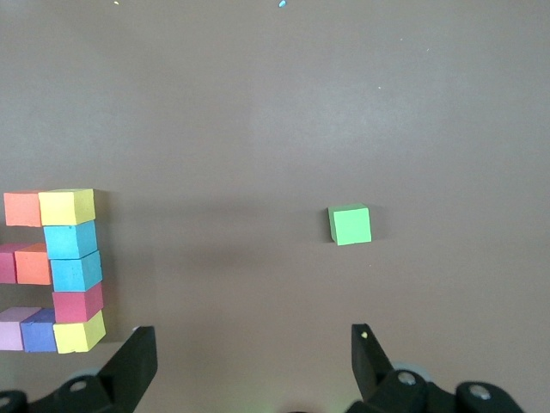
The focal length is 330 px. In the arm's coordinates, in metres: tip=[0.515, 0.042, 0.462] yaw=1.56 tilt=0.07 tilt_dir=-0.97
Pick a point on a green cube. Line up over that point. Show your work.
Green cube: at (350, 221)
Spot straight below the gripper: (282, 201)
Gap right in the image ≈ 0.116 m
Gap up in the image ≈ -0.027 m
Image right, in the arm's axes = (cos(yaw), sin(yaw)) = (cos(1.56), sin(1.56)) = (0.011, 1.000)
Image up, in the arm's axes = (-sin(yaw), cos(yaw)) = (-1.000, 0.011)
Move = gap right * image right + gap up * image up = 0.116 * (0.011, 1.000) + (-0.027) * (-1.000, 0.011) = (0.028, 0.116) m
New position = tip + move = (0.515, 0.042) + (0.028, 0.116) = (0.543, 0.158) m
Length of the move = sqrt(0.028^2 + 0.116^2) = 0.119 m
Already lined up (within 0.02 m)? 0.119 >= 0.02, so no
